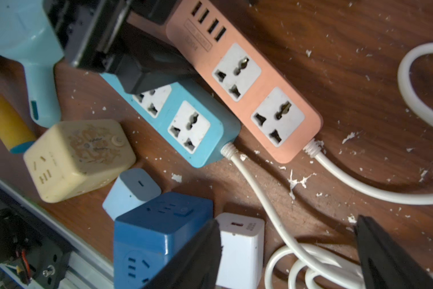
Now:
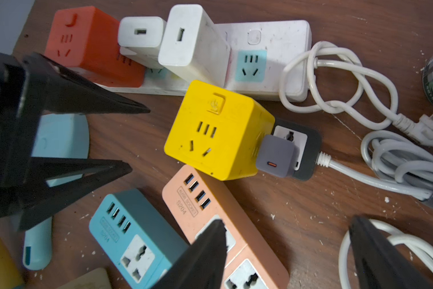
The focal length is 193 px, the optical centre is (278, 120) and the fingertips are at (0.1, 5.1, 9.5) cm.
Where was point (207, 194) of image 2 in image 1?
[221, 22]
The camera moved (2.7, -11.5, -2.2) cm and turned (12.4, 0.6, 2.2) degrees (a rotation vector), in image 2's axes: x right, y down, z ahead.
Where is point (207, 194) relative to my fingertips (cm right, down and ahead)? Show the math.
In image 1: (221, 22)
Lens distortion: small, but non-square pixels can throw off triangulation
Depth by eye ≈ 20.3 cm
Right of the camera ≈ -7.5 cm
Down from the camera ≈ 7.3 cm
Offset = (right, down, depth) - fingertips = (-7.5, 7.3, 20.3) - (0.1, 5.1, 9.5) = (-7.6, 2.2, 10.8) cm
If I closed now, would that point be between the fingertips? no
